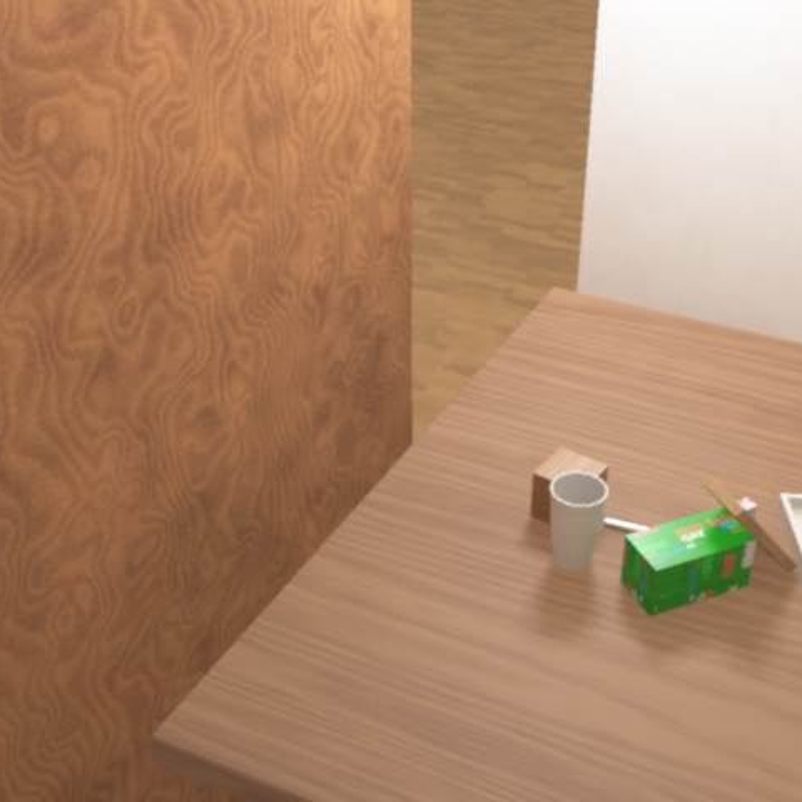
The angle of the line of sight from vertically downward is 57°.
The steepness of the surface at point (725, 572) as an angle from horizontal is 90°.
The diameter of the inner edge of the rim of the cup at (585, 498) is 1.8 inches.
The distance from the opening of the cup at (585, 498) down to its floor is 2.9 inches.
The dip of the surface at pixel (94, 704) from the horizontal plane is 90°.
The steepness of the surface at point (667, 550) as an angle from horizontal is 0°.
